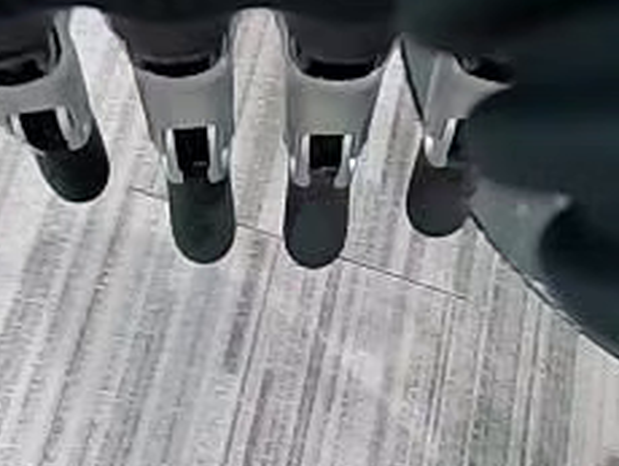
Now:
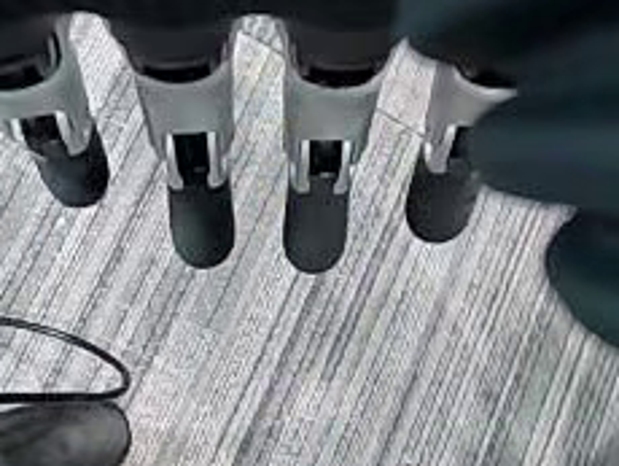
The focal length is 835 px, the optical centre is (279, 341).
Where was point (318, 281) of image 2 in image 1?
[260, 409]
